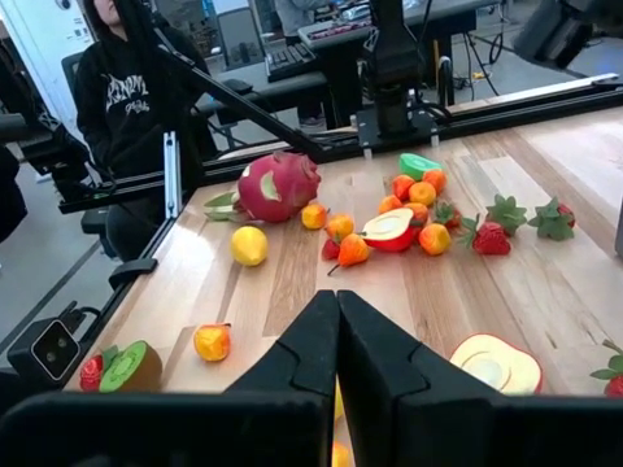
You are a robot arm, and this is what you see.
Because of the strawberry @ (487, 240), which side of the frame is the risky lane, left or right?
A) left
B) right
-> B)
If I put my fingers on the left side of the yellow lemon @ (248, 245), from the camera's view, are they between the yellow lemon and the strawberry @ (487, 240)?
A) yes
B) no
-> B)
If this photo were printed and then turned round through a half circle, which side would the orange-yellow fruit @ (210, 339) be on, left or right?
A) left
B) right
-> B)
Ranked by vertical place in the image, with rank 1 nearest the top edge, which of the orange-yellow fruit @ (210, 339) or the strawberry @ (487, 240) has the higher-numbered rank?
A) the orange-yellow fruit
B) the strawberry
-> A)
